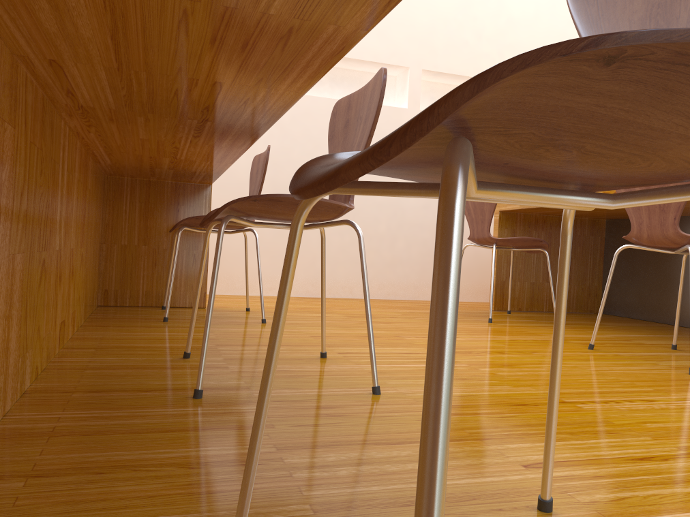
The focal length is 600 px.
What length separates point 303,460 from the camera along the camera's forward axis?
0.83 m

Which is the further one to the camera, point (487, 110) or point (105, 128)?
point (105, 128)

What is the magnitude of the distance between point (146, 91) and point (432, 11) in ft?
10.4

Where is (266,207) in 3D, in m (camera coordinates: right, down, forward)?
(-0.16, -0.10, 1.21)

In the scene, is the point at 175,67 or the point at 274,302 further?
the point at 274,302

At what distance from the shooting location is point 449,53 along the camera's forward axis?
3.88 meters

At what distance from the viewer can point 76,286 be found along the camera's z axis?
1.80m

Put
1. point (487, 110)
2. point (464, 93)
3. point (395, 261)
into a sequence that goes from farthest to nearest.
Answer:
point (395, 261) > point (487, 110) > point (464, 93)

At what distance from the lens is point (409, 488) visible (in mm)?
752

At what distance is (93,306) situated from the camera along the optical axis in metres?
2.39

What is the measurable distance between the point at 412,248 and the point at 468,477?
3.07 meters

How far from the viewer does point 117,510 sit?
65cm

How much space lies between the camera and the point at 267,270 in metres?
3.57

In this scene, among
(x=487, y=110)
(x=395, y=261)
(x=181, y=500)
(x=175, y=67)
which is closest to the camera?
(x=487, y=110)

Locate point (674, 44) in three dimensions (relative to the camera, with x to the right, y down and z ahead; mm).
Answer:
(141, -92, 259)

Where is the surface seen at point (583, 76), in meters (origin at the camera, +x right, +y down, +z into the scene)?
(0.11, -0.08, 0.27)

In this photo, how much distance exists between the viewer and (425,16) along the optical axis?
382cm

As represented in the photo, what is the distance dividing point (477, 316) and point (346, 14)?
249 cm

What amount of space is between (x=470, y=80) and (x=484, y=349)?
175 cm

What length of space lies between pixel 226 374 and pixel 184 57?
2.40ft

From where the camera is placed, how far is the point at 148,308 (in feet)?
8.45

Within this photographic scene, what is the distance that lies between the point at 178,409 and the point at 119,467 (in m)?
0.28

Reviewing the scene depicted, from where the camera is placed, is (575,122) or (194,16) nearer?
(575,122)
